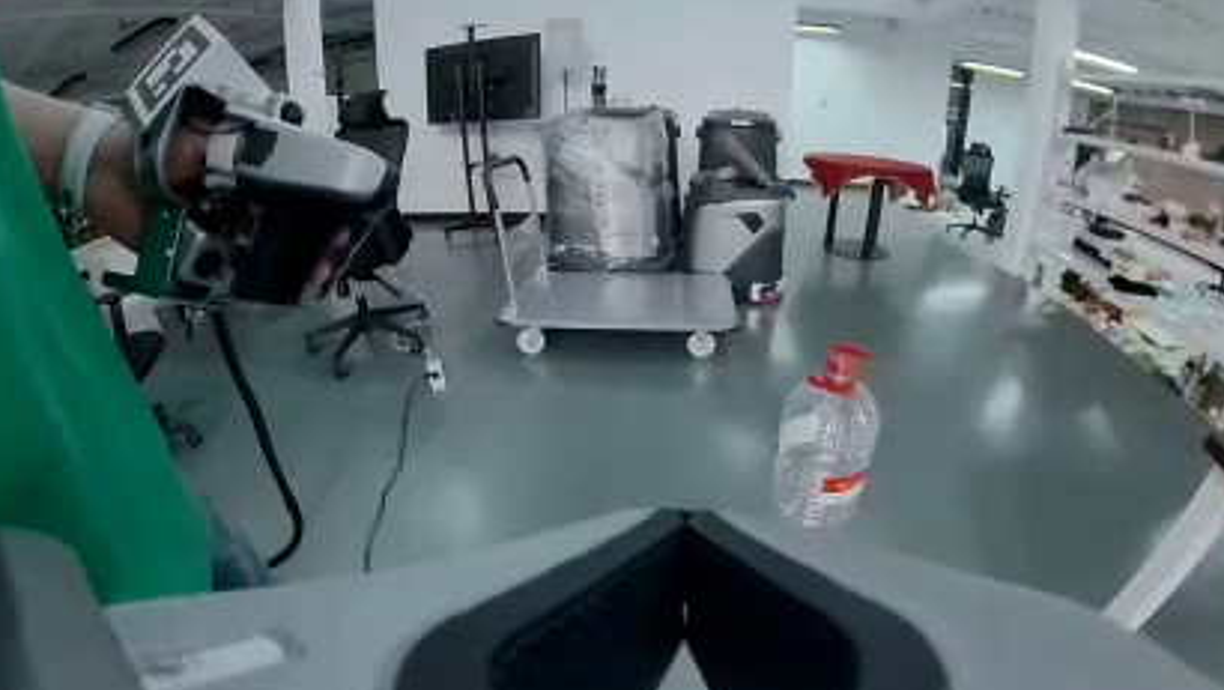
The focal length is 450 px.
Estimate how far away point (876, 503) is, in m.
1.252
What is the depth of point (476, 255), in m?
3.386
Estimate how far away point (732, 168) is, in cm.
268.5
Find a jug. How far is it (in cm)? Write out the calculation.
Location: (828, 437)
Edges: (781, 427), (875, 443)
Apparent span = √((875 - 781)² + (443 - 427)²) = 95 px
Physical span ≈ 23.3 cm
Distance from the camera = focal length × physical span / apparent span = 450 × 23.3 / 95 = 110.4 cm
